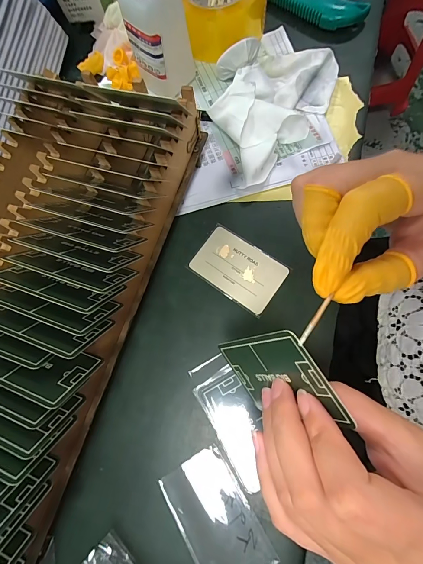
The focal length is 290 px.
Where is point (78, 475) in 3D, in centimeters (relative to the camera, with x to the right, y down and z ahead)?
(-11.7, 16.6, 25.9)

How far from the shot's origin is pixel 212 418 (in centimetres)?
26.2

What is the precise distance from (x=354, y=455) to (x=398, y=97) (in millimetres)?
1311

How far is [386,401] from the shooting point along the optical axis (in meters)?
0.360

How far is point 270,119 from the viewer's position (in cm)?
29.5

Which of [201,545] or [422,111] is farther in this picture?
[422,111]

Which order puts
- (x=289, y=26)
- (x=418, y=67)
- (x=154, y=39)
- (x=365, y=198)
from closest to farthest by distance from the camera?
(x=365, y=198) → (x=154, y=39) → (x=289, y=26) → (x=418, y=67)

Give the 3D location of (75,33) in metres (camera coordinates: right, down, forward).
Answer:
(-0.188, -0.343, 0.369)

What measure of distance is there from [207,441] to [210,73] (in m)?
0.401

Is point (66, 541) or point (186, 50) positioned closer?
point (66, 541)

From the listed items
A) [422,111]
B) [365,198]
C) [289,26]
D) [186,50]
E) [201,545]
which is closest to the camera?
[365,198]

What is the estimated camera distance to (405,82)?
99.6cm

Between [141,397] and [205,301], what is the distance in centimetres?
10.4

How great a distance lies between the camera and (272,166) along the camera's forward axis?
1.024ft

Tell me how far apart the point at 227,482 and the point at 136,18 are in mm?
425

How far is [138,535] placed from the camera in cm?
24.7

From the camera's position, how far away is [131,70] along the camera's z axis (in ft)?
1.122

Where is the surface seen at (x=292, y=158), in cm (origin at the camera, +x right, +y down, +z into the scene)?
(8.5, -13.3, 31.4)

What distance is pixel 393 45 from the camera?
1089 millimetres

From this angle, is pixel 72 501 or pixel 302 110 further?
pixel 302 110

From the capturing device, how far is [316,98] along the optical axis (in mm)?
324

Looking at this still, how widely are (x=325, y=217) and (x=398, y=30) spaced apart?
4.541ft

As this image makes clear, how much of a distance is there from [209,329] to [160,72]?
28.3cm
